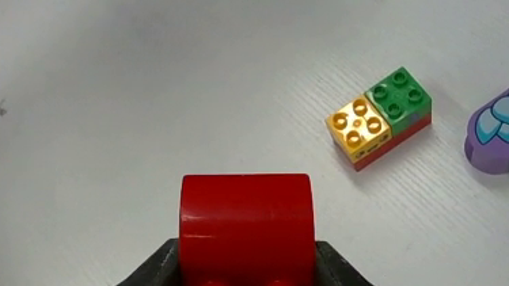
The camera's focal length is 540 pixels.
### If sunlight bounced off a mirror at the green brick at (397, 96) and landed on the red lego at (246, 225), which way in the frame would the reflected light travel, left or right?
left

### Turning the picture 90 degrees anticlockwise into portrait, which half would hold the green brick at (397, 96), the top or bottom?
top

### From the camera's view, which of left or right makes the statement 'the yellow brick at (357, 128) lies to the ___ of the red lego at (246, 225)' untrue?
left

### If the picture were mirrored top-to-bottom, would the yellow brick at (357, 128) then sit nearer the bottom edge than the red lego at (246, 225)?
yes

